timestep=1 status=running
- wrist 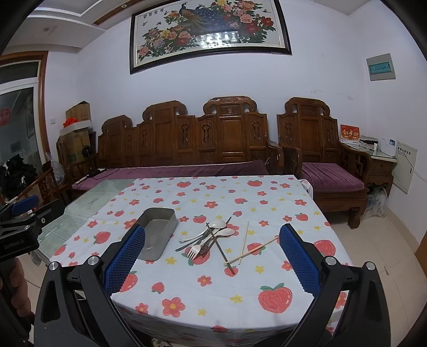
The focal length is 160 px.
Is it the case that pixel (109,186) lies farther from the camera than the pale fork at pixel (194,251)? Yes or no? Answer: Yes.
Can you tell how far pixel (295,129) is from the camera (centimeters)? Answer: 141.3cm.
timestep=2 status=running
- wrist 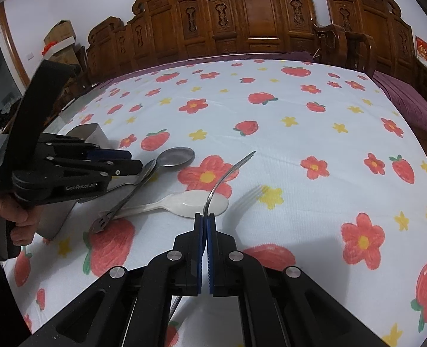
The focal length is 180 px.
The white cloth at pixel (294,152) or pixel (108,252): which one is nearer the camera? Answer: Pixel (108,252).
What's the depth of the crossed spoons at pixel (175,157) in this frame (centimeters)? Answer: 23.1cm.
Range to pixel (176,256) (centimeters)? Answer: 7.9cm.
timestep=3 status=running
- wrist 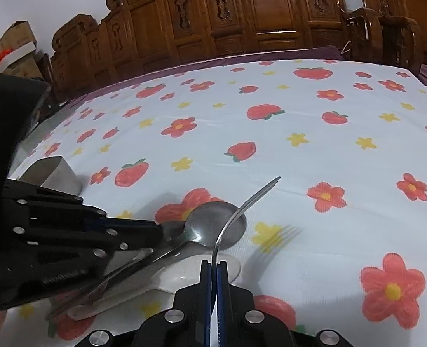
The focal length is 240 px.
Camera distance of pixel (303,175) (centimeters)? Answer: 21.7cm.
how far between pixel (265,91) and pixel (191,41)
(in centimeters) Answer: 100.2cm.
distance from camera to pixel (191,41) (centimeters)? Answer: 117.4cm.
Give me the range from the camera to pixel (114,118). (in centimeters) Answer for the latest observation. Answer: 49.3cm.
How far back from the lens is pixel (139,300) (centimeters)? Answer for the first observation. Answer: 28.6cm.
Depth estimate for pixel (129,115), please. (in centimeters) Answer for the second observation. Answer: 37.5cm.
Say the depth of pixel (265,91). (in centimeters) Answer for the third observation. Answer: 38.8cm.
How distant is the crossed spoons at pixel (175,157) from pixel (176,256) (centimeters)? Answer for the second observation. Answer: 16.6cm.
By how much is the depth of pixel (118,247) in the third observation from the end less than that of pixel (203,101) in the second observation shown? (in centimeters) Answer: 25.8cm.
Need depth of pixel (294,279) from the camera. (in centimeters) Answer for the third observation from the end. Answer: 31.3cm.
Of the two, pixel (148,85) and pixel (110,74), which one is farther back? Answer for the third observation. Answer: Pixel (110,74).
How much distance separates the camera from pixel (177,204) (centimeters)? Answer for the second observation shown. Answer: 17.6cm.
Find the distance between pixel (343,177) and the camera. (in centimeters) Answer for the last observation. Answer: 20.3cm.
